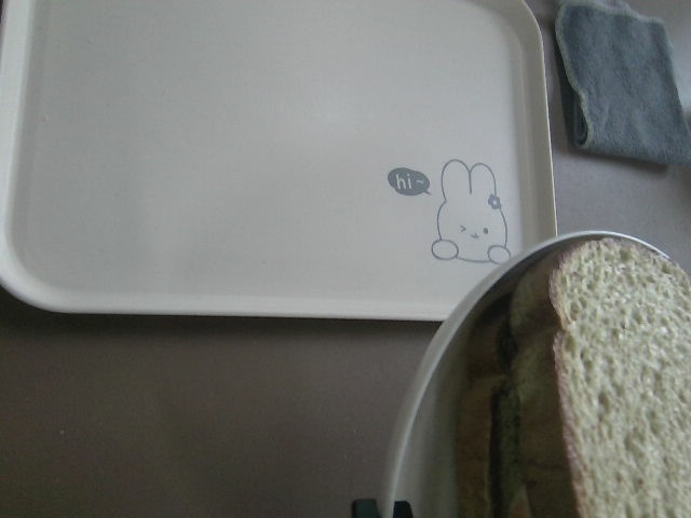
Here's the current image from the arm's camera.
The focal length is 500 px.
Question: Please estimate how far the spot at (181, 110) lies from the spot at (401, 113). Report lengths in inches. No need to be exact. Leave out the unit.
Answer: 5

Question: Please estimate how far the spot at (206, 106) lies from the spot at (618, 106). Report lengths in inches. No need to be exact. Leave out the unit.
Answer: 12

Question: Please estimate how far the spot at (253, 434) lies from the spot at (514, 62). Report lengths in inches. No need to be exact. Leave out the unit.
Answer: 12

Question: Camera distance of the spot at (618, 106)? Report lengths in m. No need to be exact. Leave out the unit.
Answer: 0.38

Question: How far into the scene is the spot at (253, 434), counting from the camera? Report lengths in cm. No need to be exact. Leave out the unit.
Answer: 24

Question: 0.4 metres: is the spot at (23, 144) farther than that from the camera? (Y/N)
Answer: N

